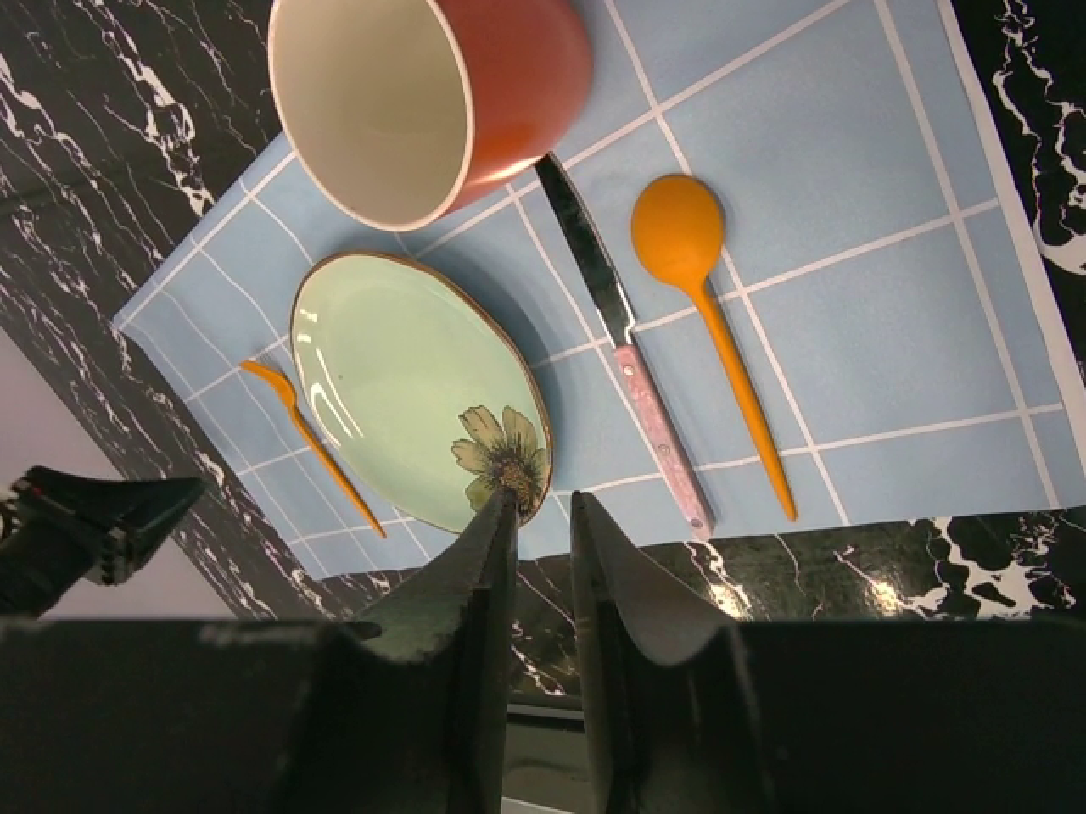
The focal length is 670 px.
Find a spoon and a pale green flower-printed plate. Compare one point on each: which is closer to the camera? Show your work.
Spoon: at (676, 224), depth ≈ 27.0 cm
Pale green flower-printed plate: at (419, 390), depth ≈ 41.9 cm
Comparison: 27.0 < 41.9
Closer: spoon
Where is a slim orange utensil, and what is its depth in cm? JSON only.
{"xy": [268, 373], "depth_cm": 50.5}
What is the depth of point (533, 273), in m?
0.337
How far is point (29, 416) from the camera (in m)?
0.794
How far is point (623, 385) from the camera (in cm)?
34.4
